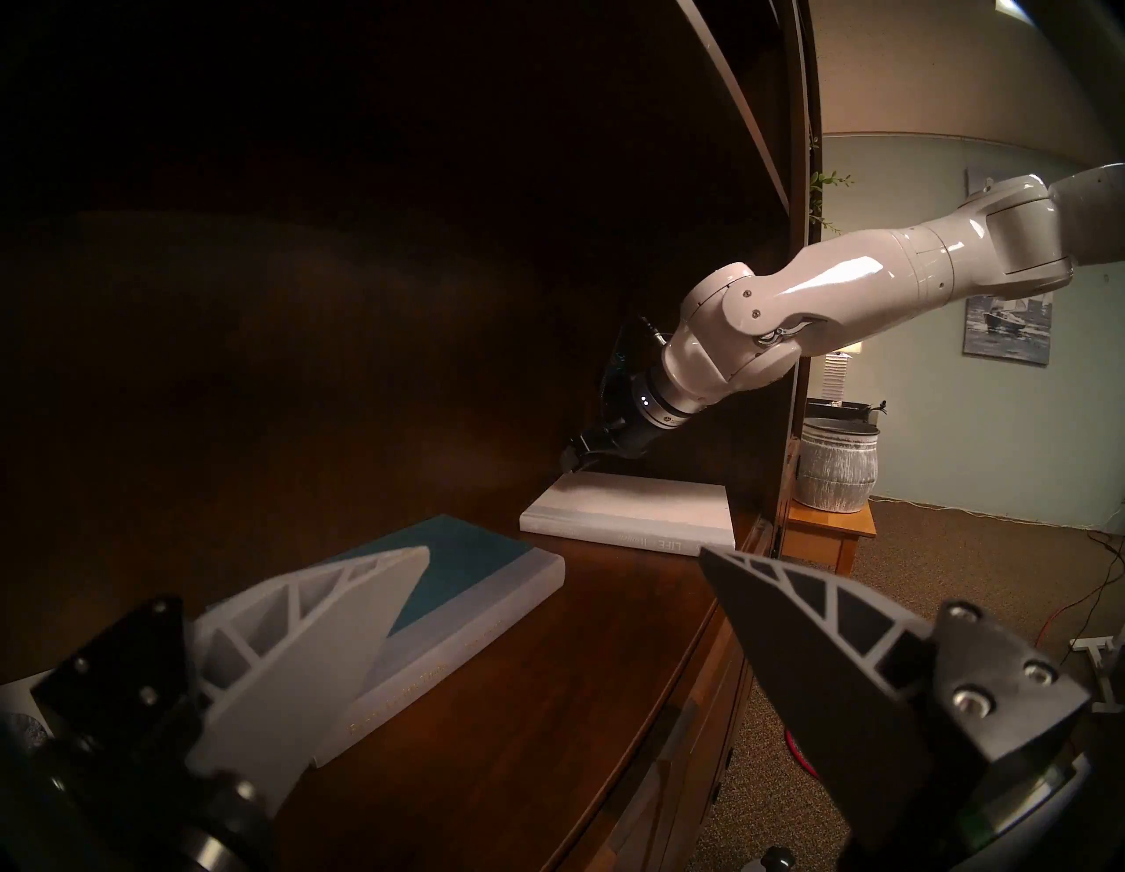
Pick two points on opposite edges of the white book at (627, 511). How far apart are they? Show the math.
Physical span ≈ 23.7 cm
Edges: (534, 501), (732, 523)
Apparent span = √((732 - 534)² + (523 - 501)²) = 199 px
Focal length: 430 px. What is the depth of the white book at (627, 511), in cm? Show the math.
Depth = focal length · physical span / apparent span = 430 · 23.7 / 199 = 51.2 cm
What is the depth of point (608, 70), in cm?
21.7
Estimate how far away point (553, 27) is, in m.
0.18
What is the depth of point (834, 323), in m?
0.33
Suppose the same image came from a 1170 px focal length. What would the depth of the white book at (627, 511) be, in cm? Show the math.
Depth = focal length · physical span / apparent span = 1170 · 23.7 / 199 = 139.3 cm
